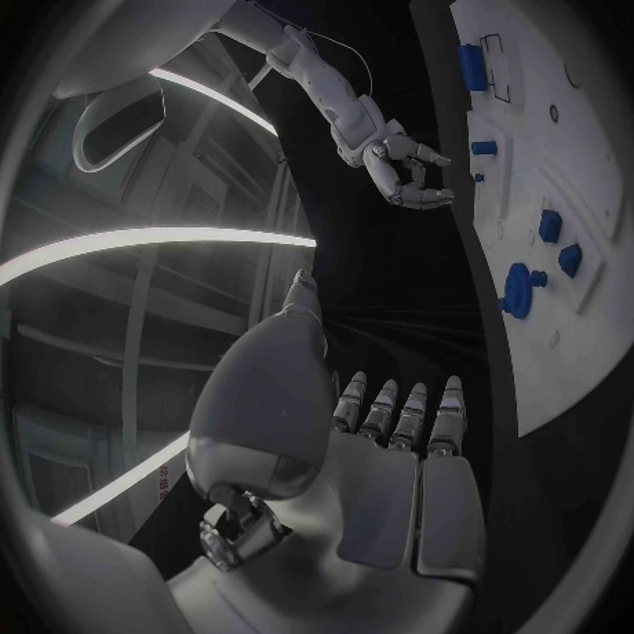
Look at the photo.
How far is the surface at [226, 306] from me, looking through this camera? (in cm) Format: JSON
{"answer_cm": 225.7}
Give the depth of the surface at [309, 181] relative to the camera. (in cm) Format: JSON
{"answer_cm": 154.7}
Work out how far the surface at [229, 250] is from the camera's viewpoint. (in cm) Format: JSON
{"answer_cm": 228.1}
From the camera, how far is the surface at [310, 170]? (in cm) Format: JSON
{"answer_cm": 146.6}
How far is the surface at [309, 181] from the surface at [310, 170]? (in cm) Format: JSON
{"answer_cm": 9.3}
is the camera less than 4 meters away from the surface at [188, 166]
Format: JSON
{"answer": true}
